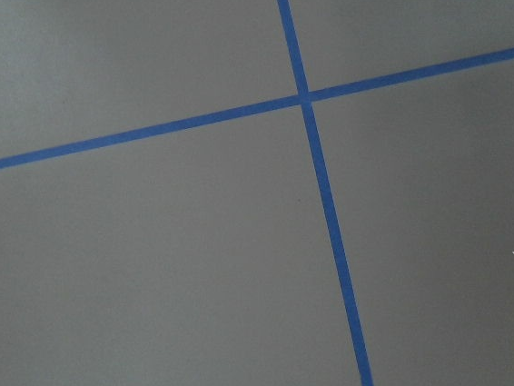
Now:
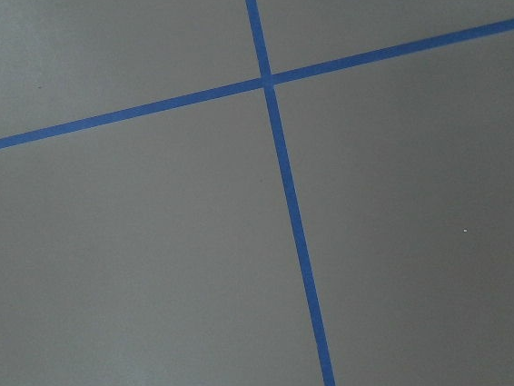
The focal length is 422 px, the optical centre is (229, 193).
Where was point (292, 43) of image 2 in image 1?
[329, 61]
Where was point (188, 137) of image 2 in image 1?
[221, 155]
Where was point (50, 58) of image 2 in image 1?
[75, 73]
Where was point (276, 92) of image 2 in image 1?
[314, 108]
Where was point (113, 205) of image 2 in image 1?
[140, 227]
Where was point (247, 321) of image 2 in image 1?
[286, 353]
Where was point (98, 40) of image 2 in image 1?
[127, 55]
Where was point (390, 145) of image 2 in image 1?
[433, 164]
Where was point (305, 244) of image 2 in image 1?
[347, 268]
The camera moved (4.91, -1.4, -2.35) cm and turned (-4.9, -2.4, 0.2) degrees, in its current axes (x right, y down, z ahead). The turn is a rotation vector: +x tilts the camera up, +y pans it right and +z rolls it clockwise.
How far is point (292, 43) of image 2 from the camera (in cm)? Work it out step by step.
In image 1: (329, 61)
Lens distortion: small
Without the rotation = (329, 61) rotated by (4.9, 2.4, -0.2) degrees = (351, 18)
Shift in x = 351 - 292 = 59 px
Pixels from centre = 351 - 229 = 122 px
Depth = (focal length * move right - pixels from centre * move ahead) / shift = (422 * 4.91 - 122 * (-2.35)) / 59 = (2072.02 - (-286.7)) / 59 = 2358.72 / 59 = 40.0 cm
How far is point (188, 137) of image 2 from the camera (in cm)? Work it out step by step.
In image 1: (221, 155)
Lens distortion: small
Without the rotation = (221, 155) rotated by (4.9, 2.4, -0.2) degrees = (239, 118)
Shift in x = 239 - 188 = 51 px
Pixels from centre = 239 - 229 = 10 px
Depth = (focal length * move right - pixels from centre * move ahead) / shift = (422 * 4.91 - 10 * (-2.35)) / 51 = (2072.02 - (-23.5)) / 51 = 2095.52 / 51 = 41.1 cm
